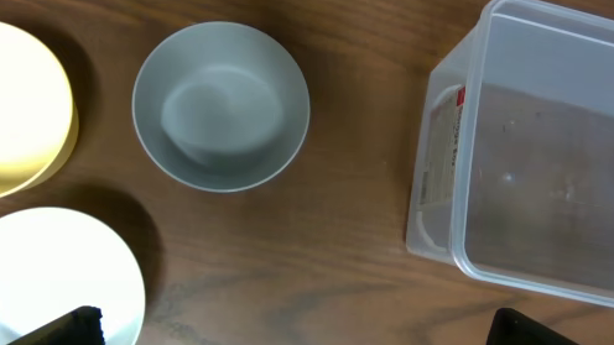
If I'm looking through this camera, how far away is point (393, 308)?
32.1 cm
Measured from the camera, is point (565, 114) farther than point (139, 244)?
Yes
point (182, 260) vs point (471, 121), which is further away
Point (182, 260)
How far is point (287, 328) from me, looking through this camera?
30.3 cm
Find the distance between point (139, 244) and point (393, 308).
20.4 cm
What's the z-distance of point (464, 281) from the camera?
33.6 cm
